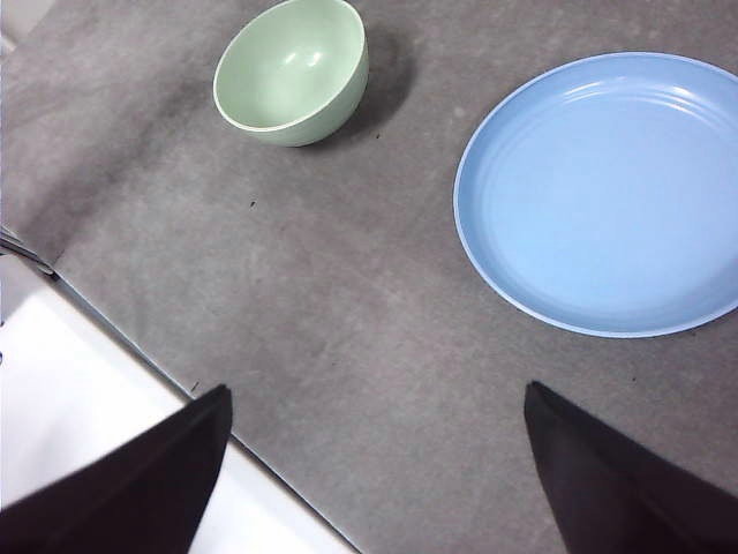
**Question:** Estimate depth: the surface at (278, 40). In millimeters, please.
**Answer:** 472 mm.

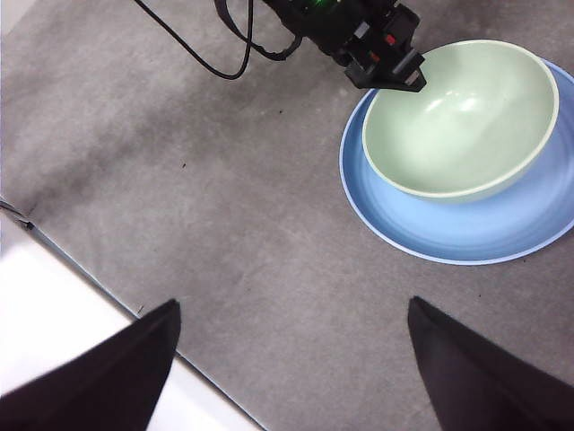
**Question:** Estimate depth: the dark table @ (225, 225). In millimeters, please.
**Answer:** 397 mm.

